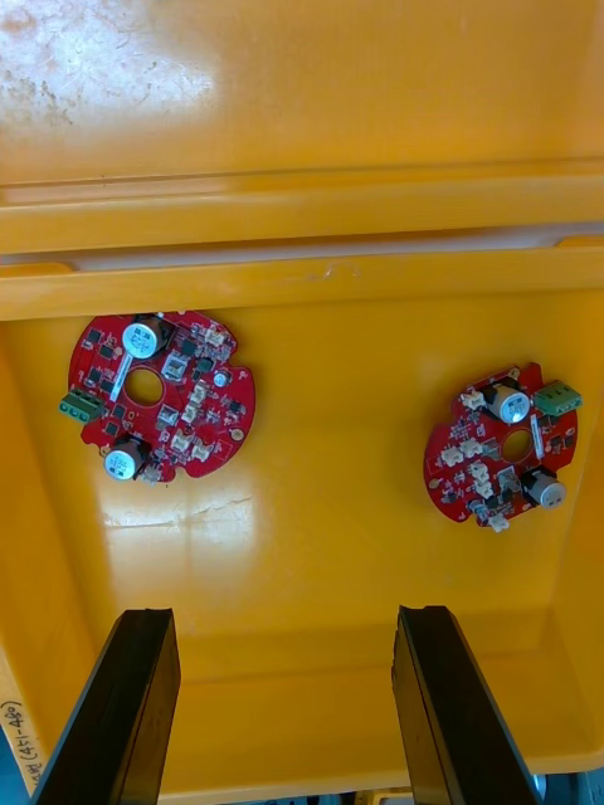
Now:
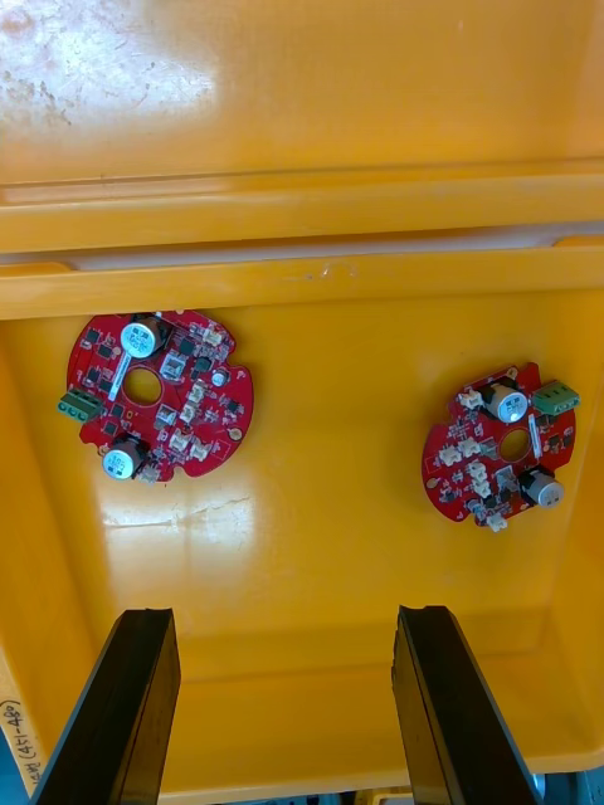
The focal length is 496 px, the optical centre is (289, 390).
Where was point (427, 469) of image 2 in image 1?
[429, 470]
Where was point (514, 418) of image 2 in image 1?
[516, 418]
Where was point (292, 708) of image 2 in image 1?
[293, 709]
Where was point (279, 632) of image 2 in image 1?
[281, 632]
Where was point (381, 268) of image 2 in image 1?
[384, 269]
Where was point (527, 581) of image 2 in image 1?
[529, 582]
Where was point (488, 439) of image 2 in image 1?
[490, 440]
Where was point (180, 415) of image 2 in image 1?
[182, 416]
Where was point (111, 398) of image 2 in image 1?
[112, 398]
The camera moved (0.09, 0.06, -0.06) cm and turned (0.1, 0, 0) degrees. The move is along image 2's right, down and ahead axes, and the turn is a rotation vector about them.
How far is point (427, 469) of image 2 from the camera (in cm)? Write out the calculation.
Same point in image 1: (429, 470)
Lens distortion: small
With the camera's turn undone = (429, 470) rotated by (-0.1, 0, 0) degrees = (429, 471)
Disparity in x = 429 - 427 = 2 px, too small to triangulate
Depth ~ 25.7 cm
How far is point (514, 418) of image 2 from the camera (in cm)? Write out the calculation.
Same point in image 1: (516, 418)
Lens distortion: small
With the camera's turn undone = (516, 418) rotated by (-0.1, 0, 0) degrees = (516, 419)
Disparity in x = 516 - 514 = 2 px, too small to triangulate
Depth ~ 23.6 cm
